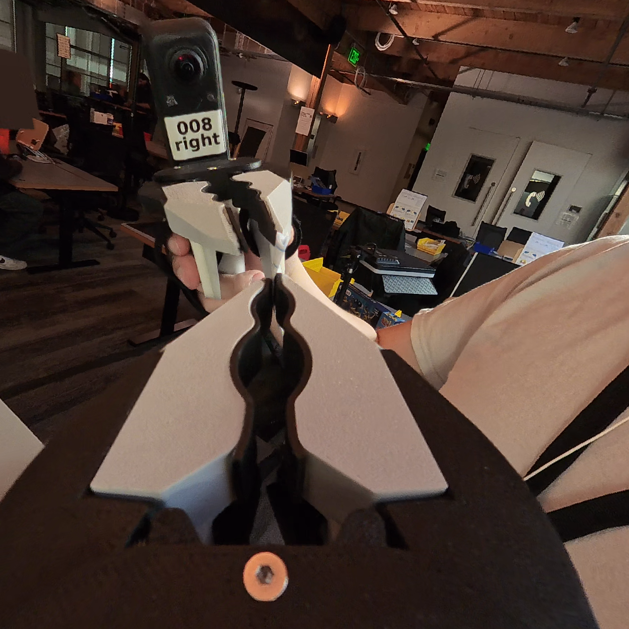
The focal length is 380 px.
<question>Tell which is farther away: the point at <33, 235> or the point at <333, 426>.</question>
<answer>The point at <33, 235> is deeper.</answer>
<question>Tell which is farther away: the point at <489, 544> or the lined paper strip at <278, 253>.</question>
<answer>The lined paper strip at <278, 253> is deeper.</answer>
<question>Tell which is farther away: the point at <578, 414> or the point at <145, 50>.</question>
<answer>The point at <578, 414> is deeper.</answer>
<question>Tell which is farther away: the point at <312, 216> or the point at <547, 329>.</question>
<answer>The point at <312, 216> is deeper.</answer>
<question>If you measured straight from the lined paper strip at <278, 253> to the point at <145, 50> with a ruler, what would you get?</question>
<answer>It comes to 16 cm.</answer>
